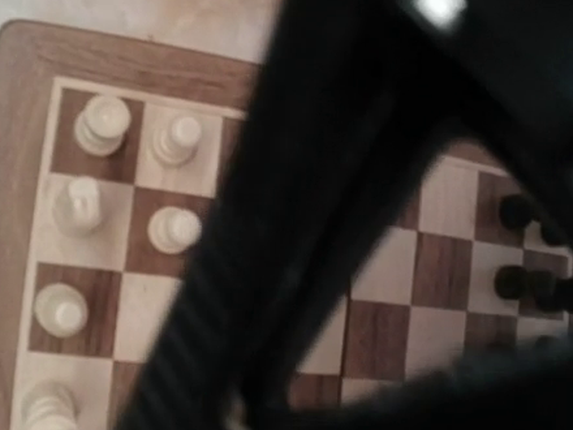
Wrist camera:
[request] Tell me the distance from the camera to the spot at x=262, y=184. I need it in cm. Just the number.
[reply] 6.8
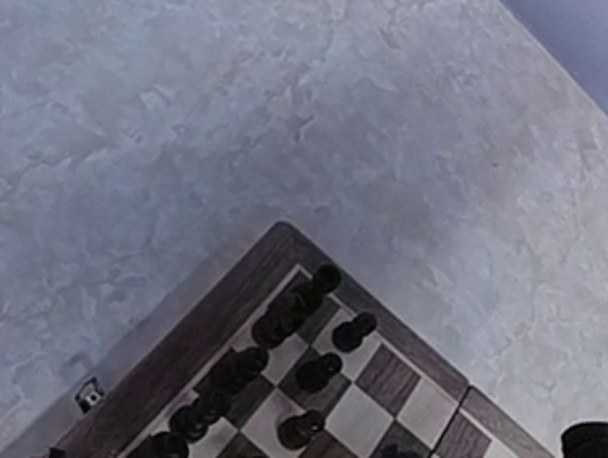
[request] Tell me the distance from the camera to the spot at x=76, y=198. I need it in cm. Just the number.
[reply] 37.9
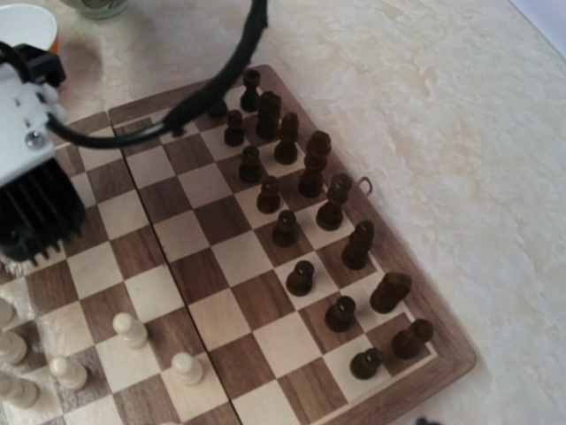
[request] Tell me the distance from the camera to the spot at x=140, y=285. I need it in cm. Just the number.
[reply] 26.6
